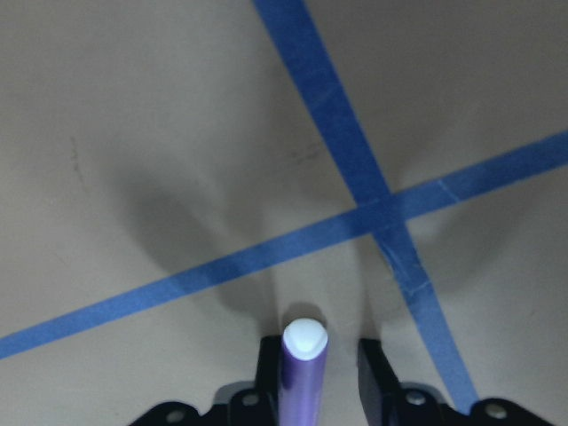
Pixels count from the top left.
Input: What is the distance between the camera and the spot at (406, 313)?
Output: 14.1 centimeters
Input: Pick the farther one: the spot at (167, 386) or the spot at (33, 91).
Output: The spot at (167, 386)
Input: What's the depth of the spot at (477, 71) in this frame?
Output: 9.5 centimeters
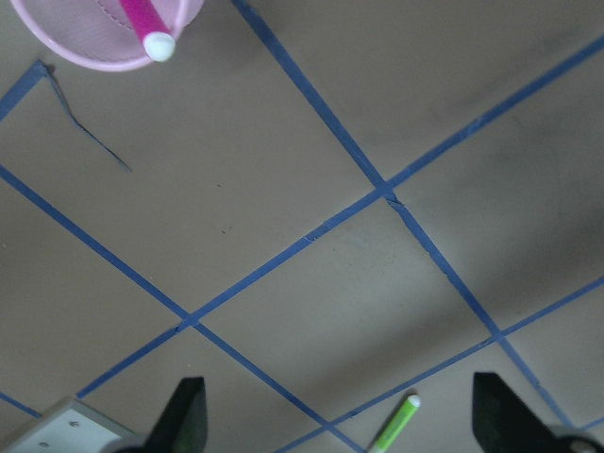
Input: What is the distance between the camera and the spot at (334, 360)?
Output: 49.7 centimeters
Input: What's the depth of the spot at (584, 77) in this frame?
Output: 34.4 centimeters
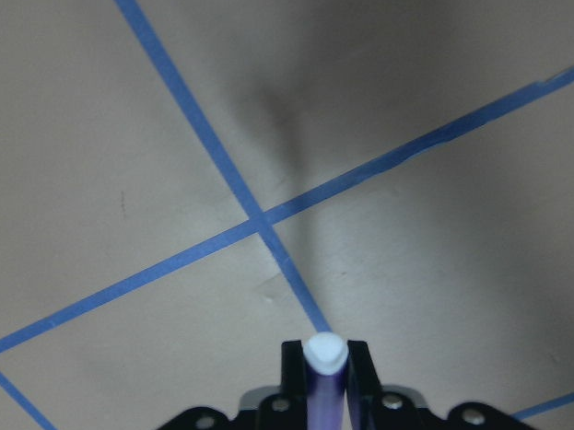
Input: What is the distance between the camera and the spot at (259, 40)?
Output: 22.8 centimeters
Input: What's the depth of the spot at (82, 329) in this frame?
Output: 30.9 centimeters
